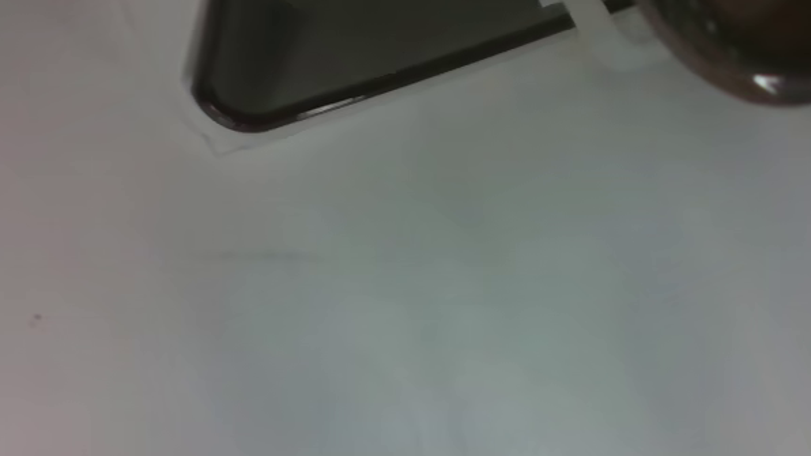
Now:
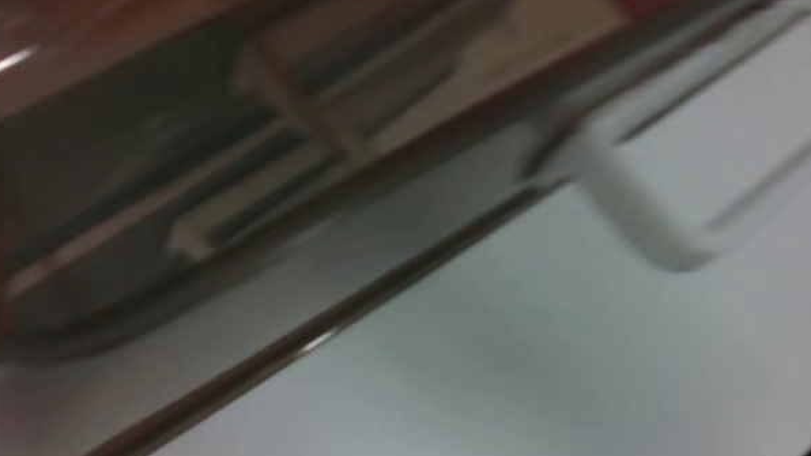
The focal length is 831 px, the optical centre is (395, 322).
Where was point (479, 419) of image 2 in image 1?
[777, 319]
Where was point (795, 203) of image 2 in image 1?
out of view
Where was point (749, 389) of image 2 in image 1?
out of view
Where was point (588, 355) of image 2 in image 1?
out of view
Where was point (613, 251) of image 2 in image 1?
out of view
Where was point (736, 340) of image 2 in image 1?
out of view
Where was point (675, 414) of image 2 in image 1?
out of view
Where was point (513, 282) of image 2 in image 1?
out of view
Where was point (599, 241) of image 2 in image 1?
out of view
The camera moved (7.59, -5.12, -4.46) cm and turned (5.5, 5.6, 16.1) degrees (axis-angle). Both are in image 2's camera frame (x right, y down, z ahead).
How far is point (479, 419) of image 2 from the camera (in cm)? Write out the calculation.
In image 1: (777, 319)
Lens distortion: small
Without the rotation = (777, 319) rotated by (-5.5, -5.6, -16.1) degrees = (679, 306)
Shift in x = 679 − 479 = 200 px
Pixels from centre = 679 − 395 = 284 px
Depth = (focal length × move right − pixels from centre × move ahead) / shift = (831 × 7.59 − 284 × (-4.46)) / 200 = (6307.29 − (-1266.64)) / 200 = 7573.93 / 200 = 37.9 cm
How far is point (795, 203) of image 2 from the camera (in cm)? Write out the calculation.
In image 1: out of view, so can't triangulate
Depth ≈ 52.2 cm
